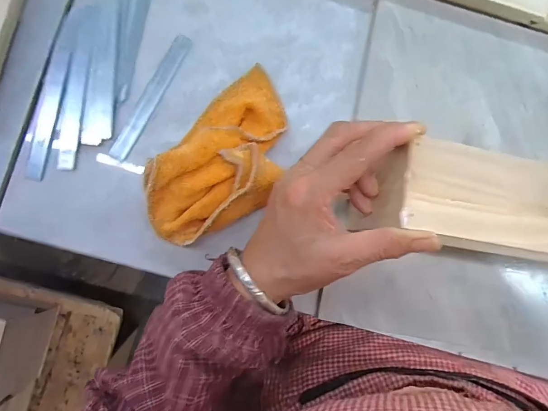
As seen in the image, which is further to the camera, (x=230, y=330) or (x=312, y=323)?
(x=312, y=323)

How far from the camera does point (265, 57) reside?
319 mm

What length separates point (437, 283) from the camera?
1.043 ft

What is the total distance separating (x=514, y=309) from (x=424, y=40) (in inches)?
10.11

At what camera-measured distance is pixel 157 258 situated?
0.978 feet

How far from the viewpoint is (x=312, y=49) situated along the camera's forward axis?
0.326 metres

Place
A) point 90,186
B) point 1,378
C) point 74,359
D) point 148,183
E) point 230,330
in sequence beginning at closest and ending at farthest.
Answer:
1. point 230,330
2. point 148,183
3. point 90,186
4. point 1,378
5. point 74,359

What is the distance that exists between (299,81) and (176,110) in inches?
4.37

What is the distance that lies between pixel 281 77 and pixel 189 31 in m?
0.086

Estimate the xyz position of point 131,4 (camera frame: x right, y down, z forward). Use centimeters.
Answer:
(-11.8, -16.7, 30.3)

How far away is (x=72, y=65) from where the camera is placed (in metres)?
0.294

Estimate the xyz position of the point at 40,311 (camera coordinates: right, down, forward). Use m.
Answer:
(-0.289, 0.131, 0.449)

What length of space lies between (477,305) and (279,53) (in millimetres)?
286

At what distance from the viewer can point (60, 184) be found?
29.0cm

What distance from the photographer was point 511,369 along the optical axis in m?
0.328

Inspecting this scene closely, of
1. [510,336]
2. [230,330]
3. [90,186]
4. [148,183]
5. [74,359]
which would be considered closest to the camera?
[230,330]

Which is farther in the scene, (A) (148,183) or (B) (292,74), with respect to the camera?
(B) (292,74)

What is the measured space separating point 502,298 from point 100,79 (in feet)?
1.292

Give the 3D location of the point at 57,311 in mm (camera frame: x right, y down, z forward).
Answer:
(-300, 146, 503)

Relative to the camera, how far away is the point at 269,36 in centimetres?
32.0

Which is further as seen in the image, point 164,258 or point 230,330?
point 164,258

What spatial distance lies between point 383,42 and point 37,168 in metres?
0.312

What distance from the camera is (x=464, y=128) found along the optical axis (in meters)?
0.330
